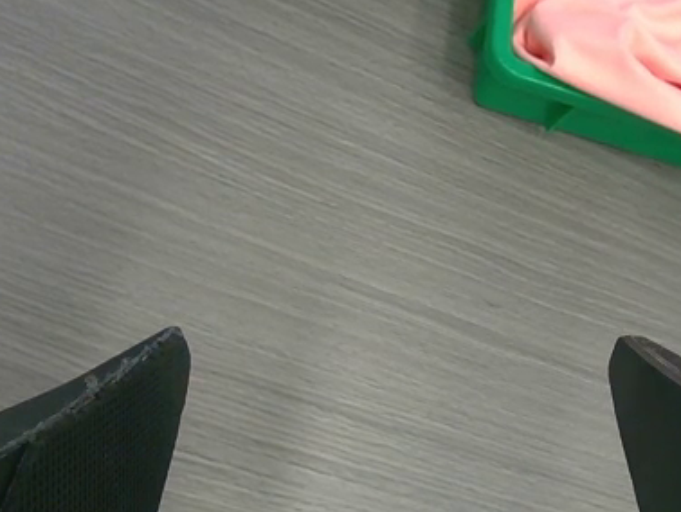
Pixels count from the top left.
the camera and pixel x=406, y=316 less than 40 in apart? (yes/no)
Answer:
Yes
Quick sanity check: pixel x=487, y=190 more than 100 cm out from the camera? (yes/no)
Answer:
No
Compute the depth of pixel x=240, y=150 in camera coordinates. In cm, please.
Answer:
39.3 cm
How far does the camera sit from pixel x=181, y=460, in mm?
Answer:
342 mm
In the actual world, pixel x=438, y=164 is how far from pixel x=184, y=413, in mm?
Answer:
200 mm
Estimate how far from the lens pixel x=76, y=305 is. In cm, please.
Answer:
35.1 cm
